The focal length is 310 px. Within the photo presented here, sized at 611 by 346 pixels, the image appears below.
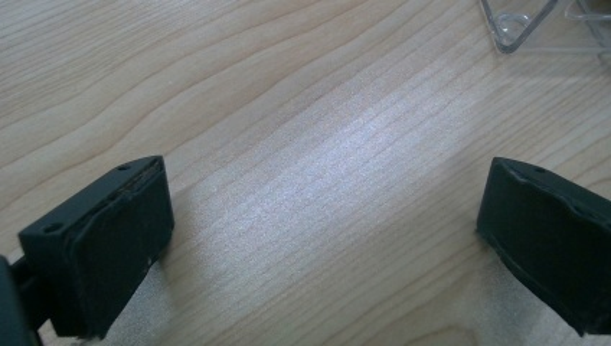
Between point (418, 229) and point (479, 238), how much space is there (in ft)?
0.061

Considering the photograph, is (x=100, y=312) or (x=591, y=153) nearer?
(x=100, y=312)

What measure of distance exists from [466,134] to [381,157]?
0.106 ft

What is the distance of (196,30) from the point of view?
0.415 feet

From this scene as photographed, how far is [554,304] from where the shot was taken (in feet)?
0.213

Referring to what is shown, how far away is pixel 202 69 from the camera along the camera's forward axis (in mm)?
119

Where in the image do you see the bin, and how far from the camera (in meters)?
(520, 29), 0.130 meters

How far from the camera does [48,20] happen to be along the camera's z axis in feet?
0.417

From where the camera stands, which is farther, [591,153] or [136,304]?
[591,153]

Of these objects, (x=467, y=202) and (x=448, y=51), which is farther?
(x=448, y=51)

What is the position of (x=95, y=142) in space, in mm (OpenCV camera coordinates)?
(-72, -11, 106)

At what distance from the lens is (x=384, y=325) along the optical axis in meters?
0.086

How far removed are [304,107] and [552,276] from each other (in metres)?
0.084

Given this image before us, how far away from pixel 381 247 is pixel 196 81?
0.288 feet

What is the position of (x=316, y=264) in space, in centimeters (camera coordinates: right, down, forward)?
(0.3, 2.7, 9.2)

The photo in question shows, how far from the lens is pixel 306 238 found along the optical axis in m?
0.095

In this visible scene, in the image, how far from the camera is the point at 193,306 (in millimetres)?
87

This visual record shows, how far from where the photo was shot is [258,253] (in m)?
0.093
